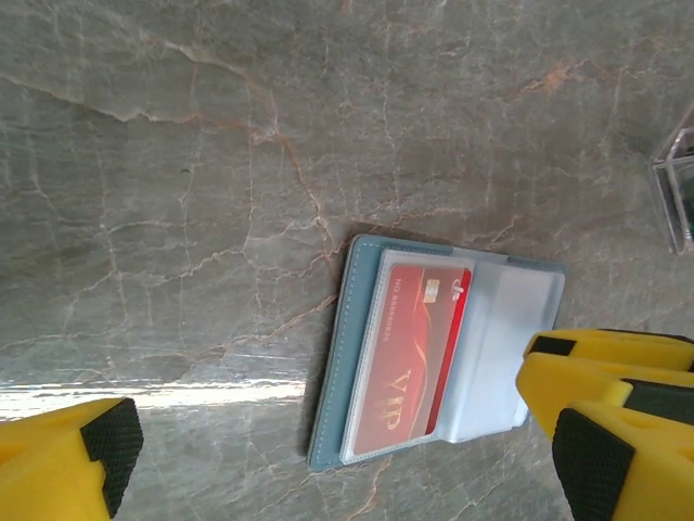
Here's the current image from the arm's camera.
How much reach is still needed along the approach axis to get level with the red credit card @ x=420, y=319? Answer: 9.1 centimeters
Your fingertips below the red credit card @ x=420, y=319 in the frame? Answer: yes
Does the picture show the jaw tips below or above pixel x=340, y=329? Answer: below
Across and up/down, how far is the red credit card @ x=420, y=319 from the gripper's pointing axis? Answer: 3.2 centimeters to the right, then 3.4 centimeters down
